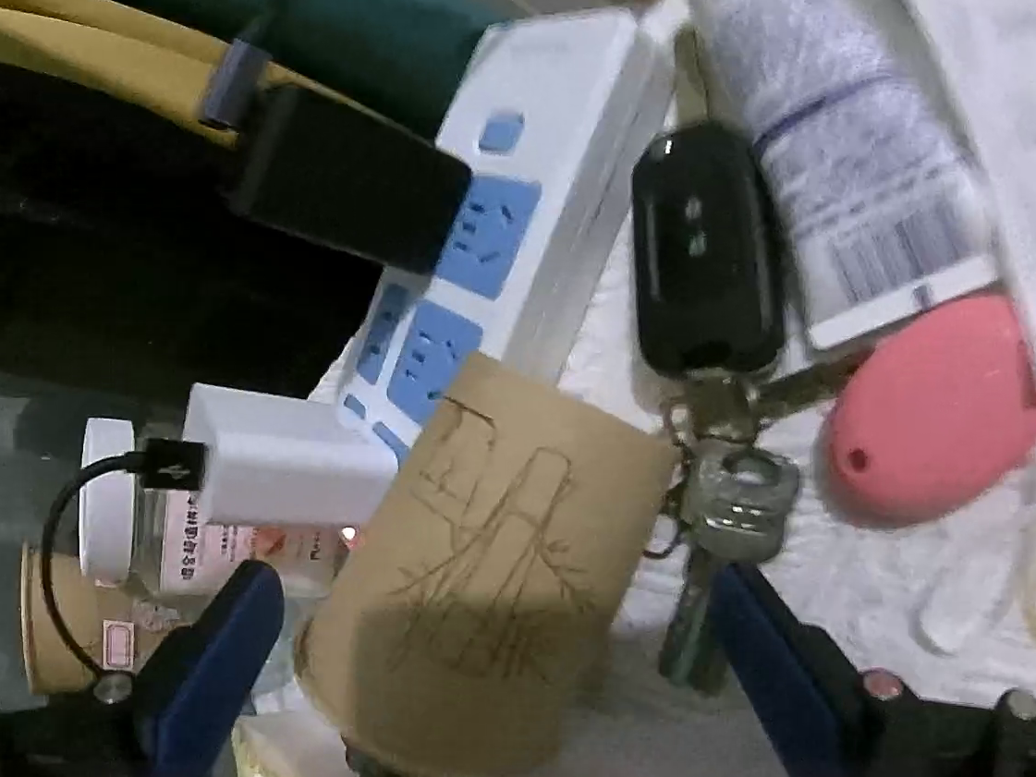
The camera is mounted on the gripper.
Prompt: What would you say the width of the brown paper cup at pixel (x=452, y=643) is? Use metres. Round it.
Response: Approximately 0.06 m.

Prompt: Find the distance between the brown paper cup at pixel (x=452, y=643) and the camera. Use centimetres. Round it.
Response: Close to 10 cm.

